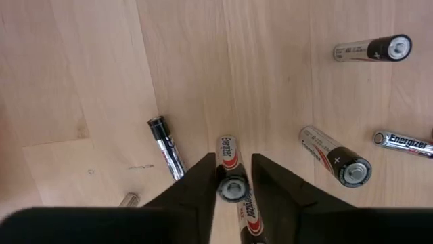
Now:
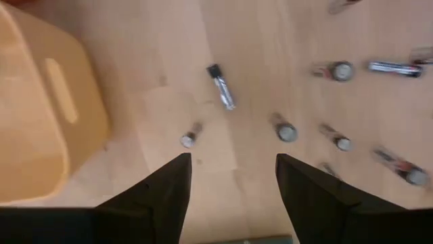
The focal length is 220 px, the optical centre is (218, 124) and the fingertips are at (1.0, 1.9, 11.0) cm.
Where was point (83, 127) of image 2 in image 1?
out of view
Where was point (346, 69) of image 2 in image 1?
[361, 169]
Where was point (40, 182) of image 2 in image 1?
out of view
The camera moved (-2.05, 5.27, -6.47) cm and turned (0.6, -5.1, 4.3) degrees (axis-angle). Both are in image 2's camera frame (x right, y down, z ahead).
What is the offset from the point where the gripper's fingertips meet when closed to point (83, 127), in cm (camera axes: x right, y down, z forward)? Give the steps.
Match in image 1: out of view, so can't triangulate
Estimated depth: about 17.9 cm
Right of the camera = (x - centre x) * depth / focal length = (83 - 218) * 17.9 / 220 = -11.0 cm
Down from the camera = (y - centre y) * depth / focal length = (127 - 124) * 17.9 / 220 = 0.2 cm
Offset = (right, down, depth) - fingertips = (-11.0, 0.2, 17.9) - (1.0, 1.9, 11.0) = (-12.0, -1.7, 6.9) cm
If I closed now, would that point be between the fingertips? no
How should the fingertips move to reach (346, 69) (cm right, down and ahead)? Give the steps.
Match in image 1: (361, 169)
Lens distortion: small
Without the rotation = (361, 169) rotated by (-0.6, 5.1, -4.3) degrees = (394, 162)
Parallax in y = 162 - 69 = 93 px
Pixels from centre = 162 - 124 = 38 px
Depth = (focal length * move down - pixels from centre * move ahead) / parallax = (220 * 5.27 - 38 * (-6.47)) / 93 = (1159.4 - (-245.86)) / 93 = 1405.26 / 93 = 15.1 cm
Right of the camera: about 8.9 cm
Down from the camera: about -3.8 cm
Offset = (right, down, depth) - fingertips = (8.9, -3.8, 15.1) - (1.0, 1.9, 11.0) = (7.9, -5.7, 4.1) cm
If I closed now, would that point be between the fingertips? no
